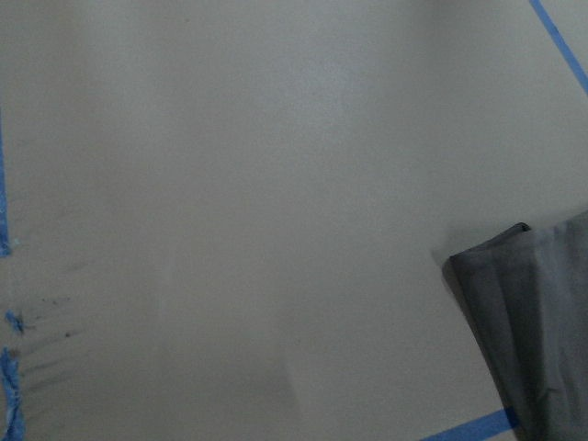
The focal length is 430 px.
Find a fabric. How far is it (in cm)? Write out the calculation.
Location: (524, 279)
Edge pixels: (519, 223), (519, 416)
Span in pixels = 416 − 223 = 193 px
Real span ≈ 11.2 cm
Depth = focal length × real span ÷ span in pixels = 430 × 11.2 ÷ 193 = 25.0 cm
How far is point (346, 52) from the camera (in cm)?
29.9
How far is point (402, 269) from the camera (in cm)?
24.5
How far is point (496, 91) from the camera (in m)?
0.307
